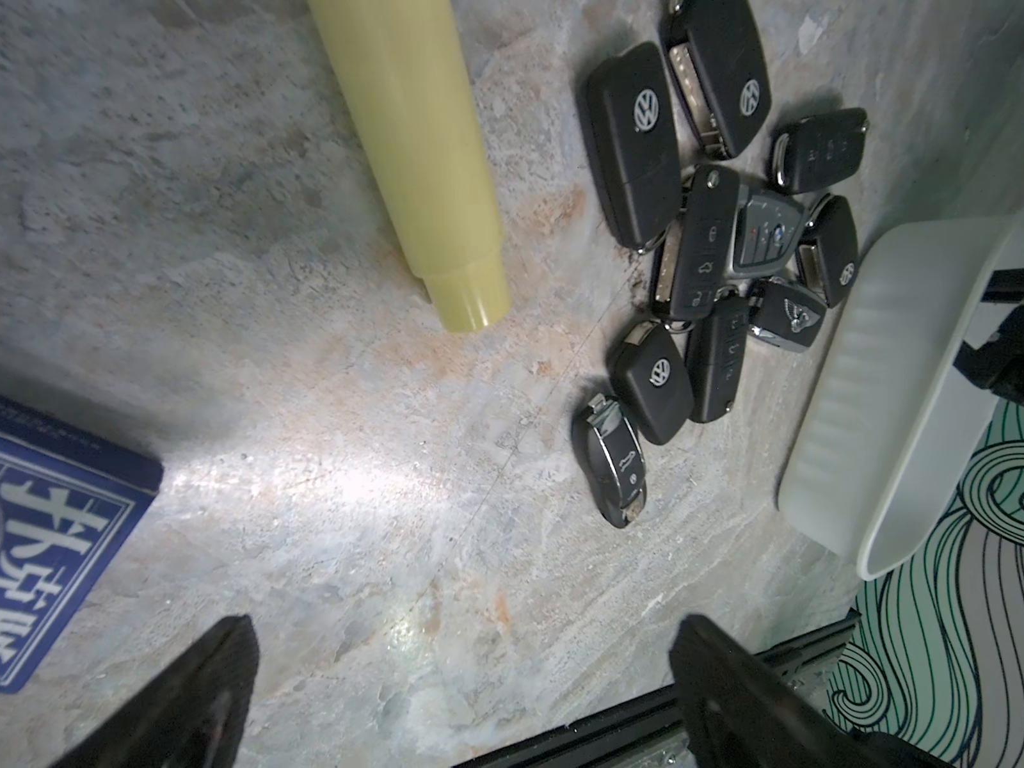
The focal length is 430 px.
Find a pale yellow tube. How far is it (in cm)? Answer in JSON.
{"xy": [388, 41], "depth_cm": 9.7}
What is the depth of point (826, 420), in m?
0.31
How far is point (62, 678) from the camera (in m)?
0.13
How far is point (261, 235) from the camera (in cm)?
12.1
